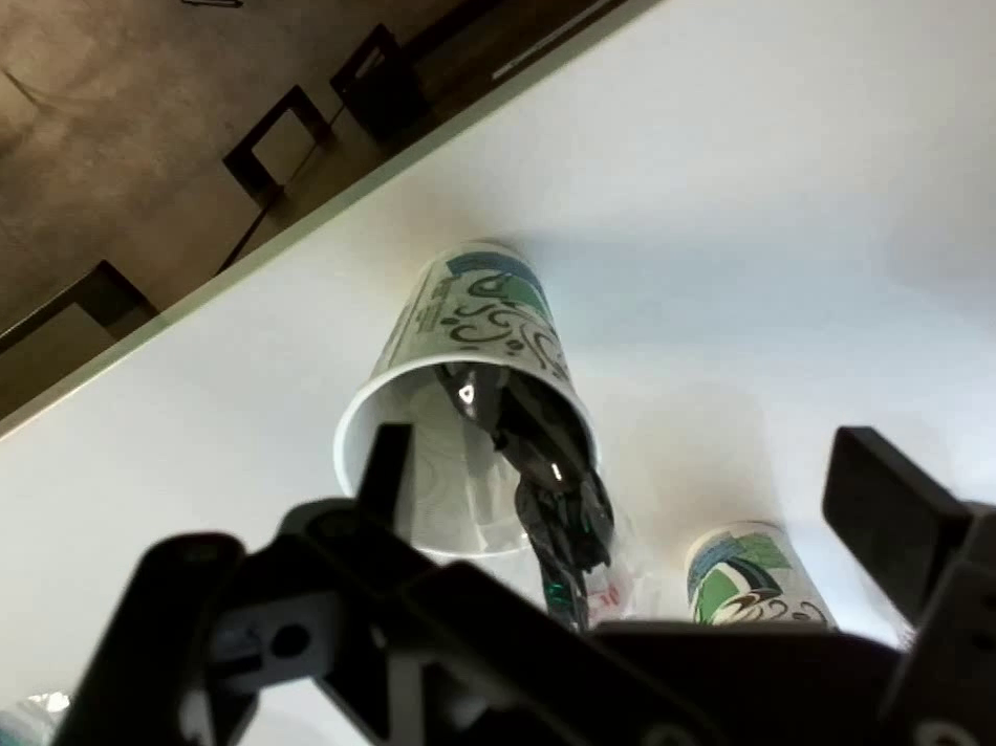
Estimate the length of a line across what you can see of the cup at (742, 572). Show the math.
True size: about 6.1 cm
Edges: (685, 571), (806, 575)
Apparent size = sqrt((806 - 685)^2 + (575 - 571)^2) = 121 px
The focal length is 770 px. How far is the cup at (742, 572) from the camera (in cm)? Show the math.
Depth = focal length * true size / apparent size = 770 * 6.1 / 121 = 38.8 cm
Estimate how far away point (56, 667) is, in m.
0.525
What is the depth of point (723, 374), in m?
0.372
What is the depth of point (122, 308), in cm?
50.2
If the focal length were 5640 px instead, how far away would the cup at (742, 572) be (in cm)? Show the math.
Depth = focal length * true size / apparent size = 5640 * 6.1 / 121 = 284.3 cm
